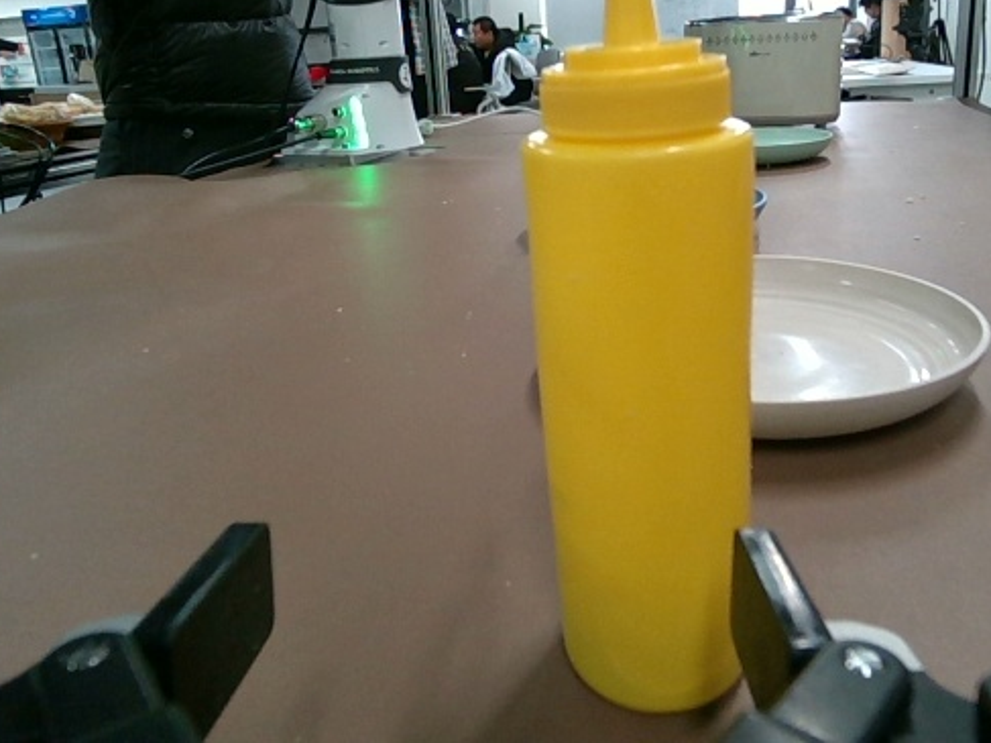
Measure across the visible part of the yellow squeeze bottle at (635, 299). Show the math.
True span ≈ 4.5 cm
Opposite edges: (535, 304), (749, 295)
Span in the image = √((749 - 535)² + (304 - 295)²) = 214 px
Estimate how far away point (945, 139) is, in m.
1.070
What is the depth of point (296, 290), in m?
0.541
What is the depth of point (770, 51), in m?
1.239
